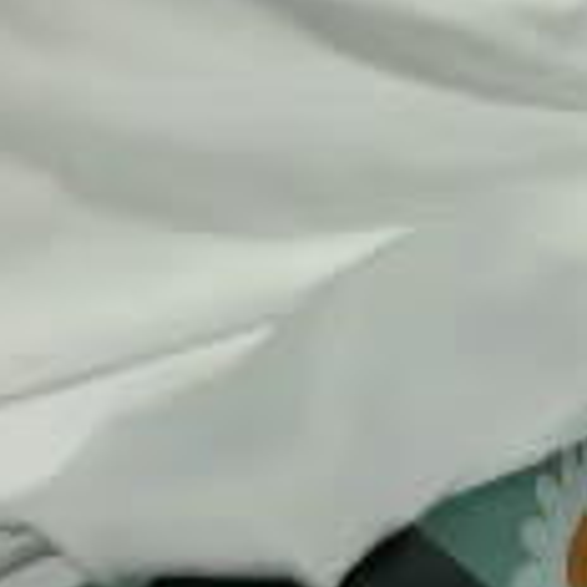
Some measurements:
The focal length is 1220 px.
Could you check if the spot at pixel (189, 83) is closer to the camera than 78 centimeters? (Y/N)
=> Y
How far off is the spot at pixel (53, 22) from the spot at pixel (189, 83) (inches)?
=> 1.8 inches
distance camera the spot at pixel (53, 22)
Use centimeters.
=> 31.3 centimeters
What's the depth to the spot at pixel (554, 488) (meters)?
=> 0.508 meters
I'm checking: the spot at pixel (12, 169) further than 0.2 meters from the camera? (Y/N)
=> Y
